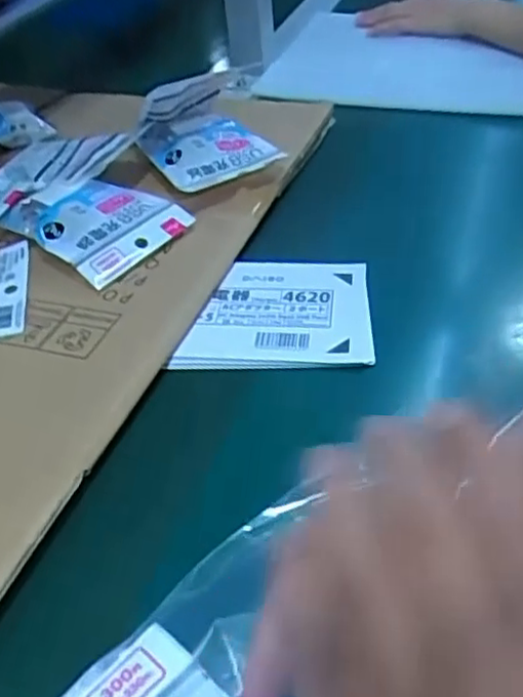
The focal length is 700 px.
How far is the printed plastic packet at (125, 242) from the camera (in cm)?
54.5
